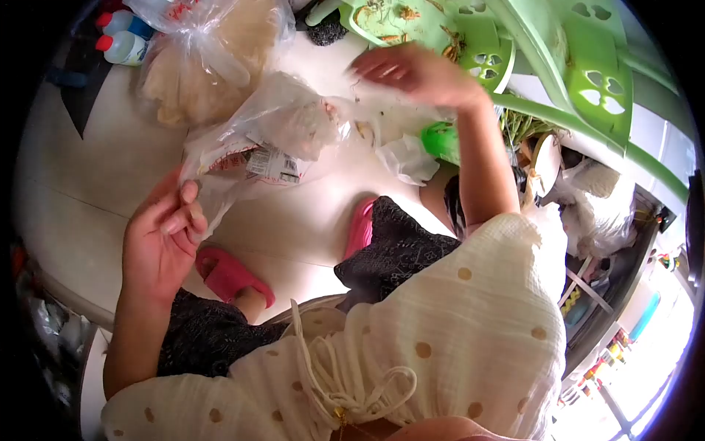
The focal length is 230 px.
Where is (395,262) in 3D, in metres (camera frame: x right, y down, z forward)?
(0.051, 0.049, 0.260)

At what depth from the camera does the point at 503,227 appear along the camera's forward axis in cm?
21.4

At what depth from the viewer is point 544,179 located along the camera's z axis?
0.474 metres

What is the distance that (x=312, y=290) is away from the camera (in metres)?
0.603

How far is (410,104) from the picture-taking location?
49.6 cm

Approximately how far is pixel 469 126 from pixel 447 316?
0.632ft

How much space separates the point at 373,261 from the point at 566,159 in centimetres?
84.9

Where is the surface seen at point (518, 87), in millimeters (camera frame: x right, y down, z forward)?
(418, -344, 382)

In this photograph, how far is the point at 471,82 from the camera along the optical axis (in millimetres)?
175

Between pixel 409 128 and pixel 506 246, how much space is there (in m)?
0.419

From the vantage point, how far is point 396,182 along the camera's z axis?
1.933 ft

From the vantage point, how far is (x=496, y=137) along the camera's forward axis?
204 millimetres

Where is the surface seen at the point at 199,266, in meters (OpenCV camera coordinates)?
(-0.381, 0.112, 0.461)

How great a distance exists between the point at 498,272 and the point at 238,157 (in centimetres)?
45.5

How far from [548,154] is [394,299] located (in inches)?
25.09

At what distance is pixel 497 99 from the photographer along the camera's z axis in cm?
33.6

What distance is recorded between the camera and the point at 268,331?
333 mm

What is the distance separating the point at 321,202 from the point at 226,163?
25.0cm
